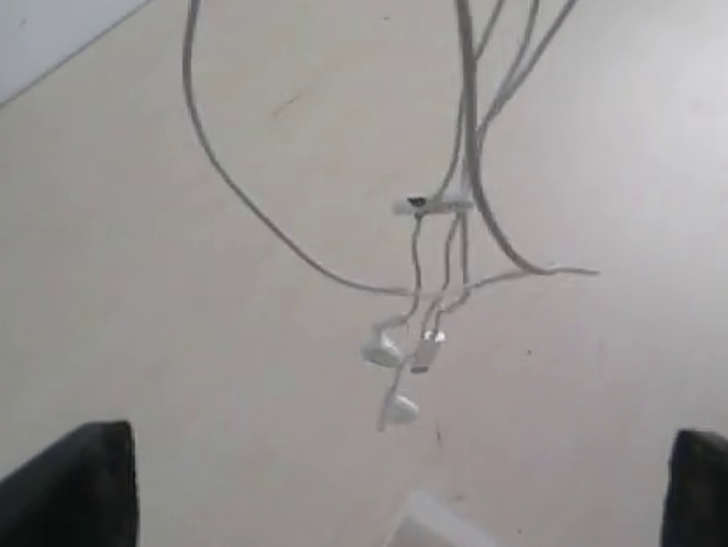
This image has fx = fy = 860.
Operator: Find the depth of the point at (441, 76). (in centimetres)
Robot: The point at (441, 76) sits about 59.8 cm away.
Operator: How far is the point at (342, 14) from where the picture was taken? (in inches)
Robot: 24.9 in or so.
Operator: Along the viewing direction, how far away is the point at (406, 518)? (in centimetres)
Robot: I'd estimate 41.3 cm.
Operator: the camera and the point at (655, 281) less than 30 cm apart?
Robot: No.
